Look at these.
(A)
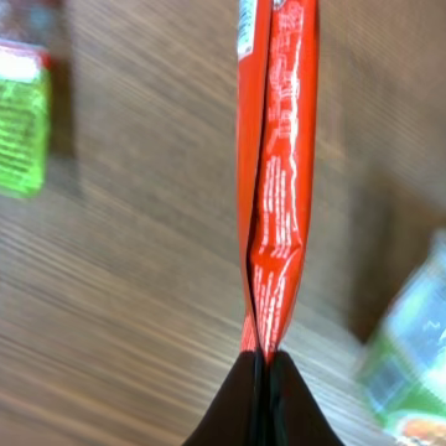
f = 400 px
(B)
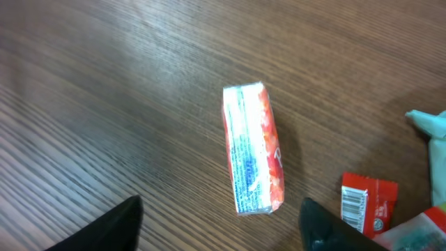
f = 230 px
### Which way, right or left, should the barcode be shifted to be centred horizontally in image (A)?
left

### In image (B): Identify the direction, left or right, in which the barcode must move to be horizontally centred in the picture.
left

